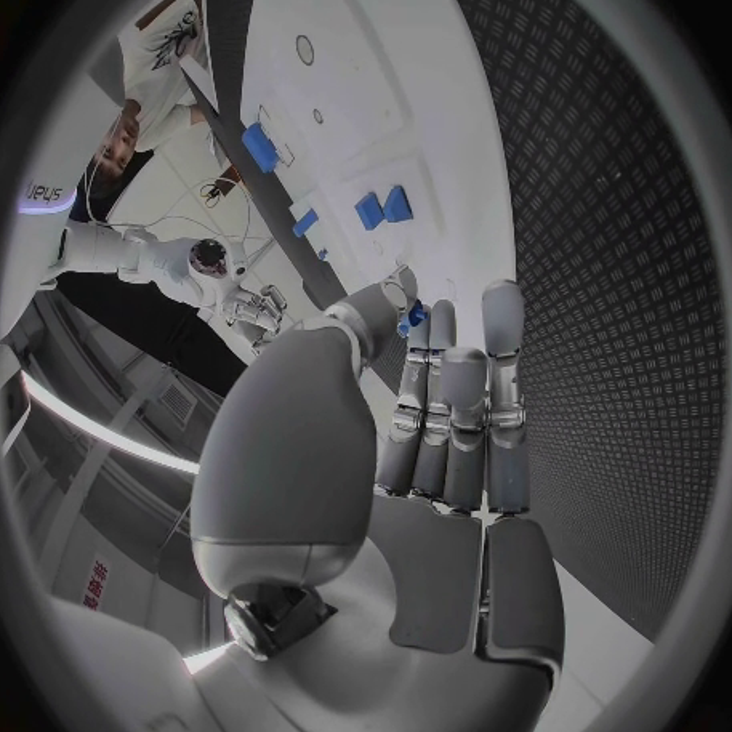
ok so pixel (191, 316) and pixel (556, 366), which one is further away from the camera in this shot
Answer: Pixel (191, 316).
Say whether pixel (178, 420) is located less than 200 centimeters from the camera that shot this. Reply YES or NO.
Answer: NO.
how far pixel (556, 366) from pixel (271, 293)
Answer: 40.2 centimeters.
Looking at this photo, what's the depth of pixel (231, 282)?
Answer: 33.1 centimeters.
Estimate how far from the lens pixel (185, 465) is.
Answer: 155.2 centimeters.
